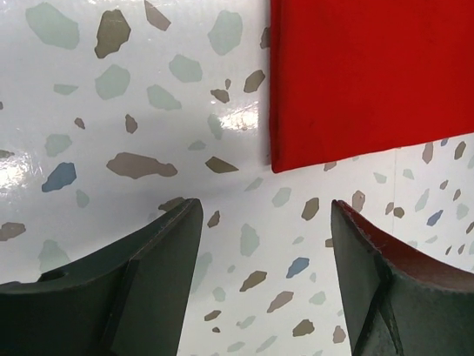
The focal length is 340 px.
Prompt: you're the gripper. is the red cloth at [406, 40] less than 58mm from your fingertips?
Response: Nope

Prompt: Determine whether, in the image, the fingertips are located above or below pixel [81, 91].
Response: Below

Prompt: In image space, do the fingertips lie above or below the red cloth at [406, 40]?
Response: Below

